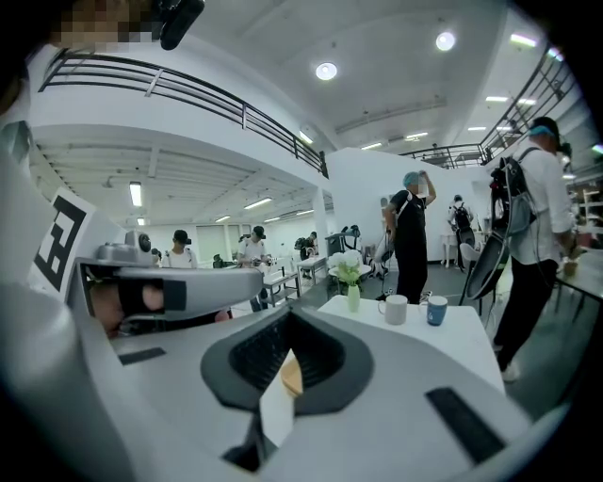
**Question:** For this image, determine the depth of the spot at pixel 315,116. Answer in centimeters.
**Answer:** about 375.4 cm

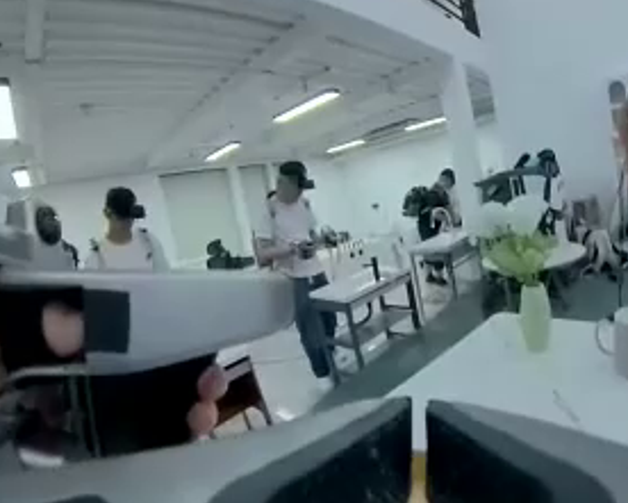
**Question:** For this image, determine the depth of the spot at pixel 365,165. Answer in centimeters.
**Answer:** about 559.3 cm

